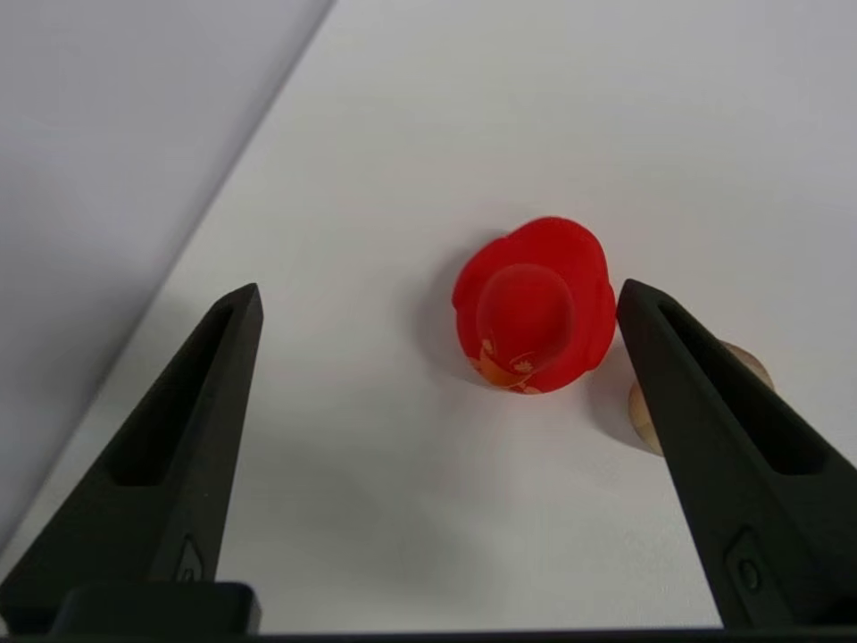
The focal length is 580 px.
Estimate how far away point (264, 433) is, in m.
0.199
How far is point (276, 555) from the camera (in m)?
0.187
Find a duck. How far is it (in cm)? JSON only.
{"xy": [534, 305], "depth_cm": 15.3}
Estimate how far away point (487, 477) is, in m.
0.182
